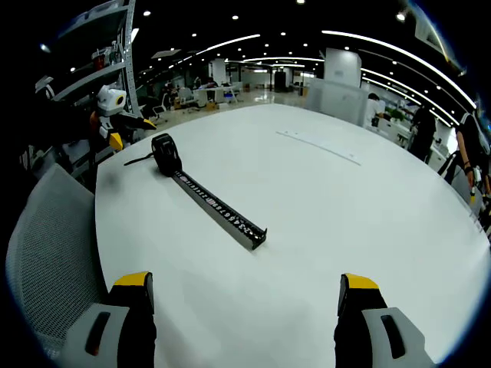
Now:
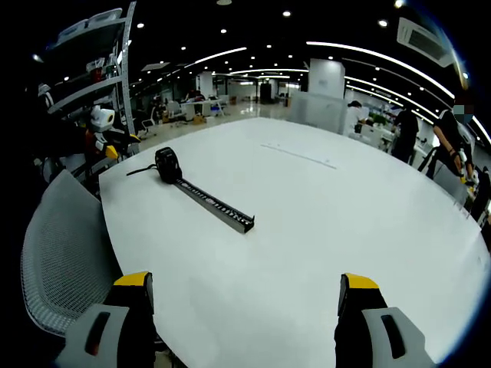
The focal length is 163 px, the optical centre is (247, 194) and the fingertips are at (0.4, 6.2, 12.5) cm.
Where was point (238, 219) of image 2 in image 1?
[243, 229]
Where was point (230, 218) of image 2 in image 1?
[234, 227]
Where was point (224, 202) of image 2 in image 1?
[228, 205]
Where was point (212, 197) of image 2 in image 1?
[214, 197]
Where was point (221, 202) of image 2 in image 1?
[224, 204]
